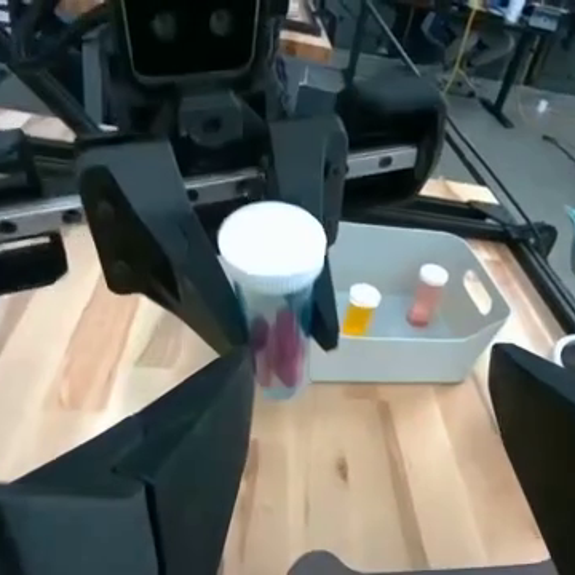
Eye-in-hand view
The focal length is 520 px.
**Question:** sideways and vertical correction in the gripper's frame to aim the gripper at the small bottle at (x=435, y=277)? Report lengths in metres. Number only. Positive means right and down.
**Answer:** [+0.085, +0.110]

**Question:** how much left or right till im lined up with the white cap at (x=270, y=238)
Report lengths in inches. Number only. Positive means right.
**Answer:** -1.0

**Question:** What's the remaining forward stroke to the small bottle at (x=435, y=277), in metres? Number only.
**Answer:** 0.366

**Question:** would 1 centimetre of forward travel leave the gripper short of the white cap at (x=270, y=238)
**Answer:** Yes

